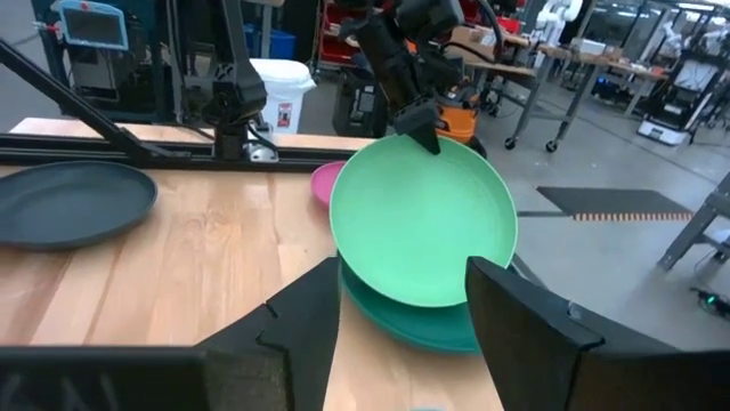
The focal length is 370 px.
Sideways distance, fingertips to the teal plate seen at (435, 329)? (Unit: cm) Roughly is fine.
The left/right displacement of the teal plate seen at (435, 329) relative to the tool tip is 7 centimeters right.
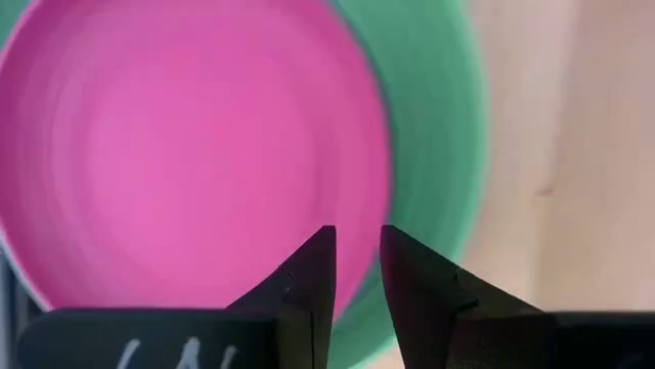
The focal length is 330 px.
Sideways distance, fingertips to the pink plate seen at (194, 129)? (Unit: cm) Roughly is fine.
The left/right displacement of the pink plate seen at (194, 129) relative to the tool tip is 8 centimeters left.
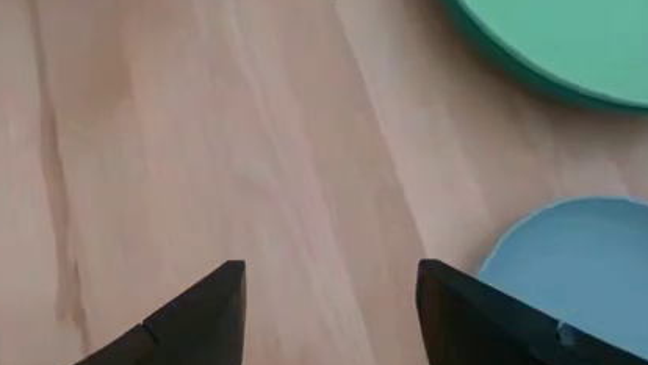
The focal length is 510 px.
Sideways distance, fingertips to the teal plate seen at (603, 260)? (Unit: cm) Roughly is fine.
The left/right displacement of the teal plate seen at (603, 260) relative to the tool tip is 18 centimeters right.
